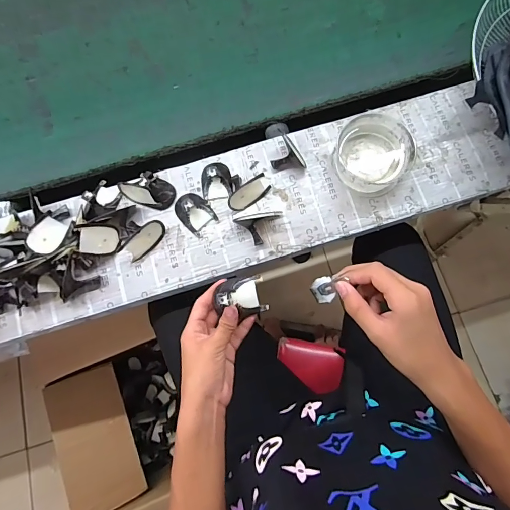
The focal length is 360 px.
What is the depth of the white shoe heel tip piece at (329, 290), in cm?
40.4
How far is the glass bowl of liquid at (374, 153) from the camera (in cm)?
56.9
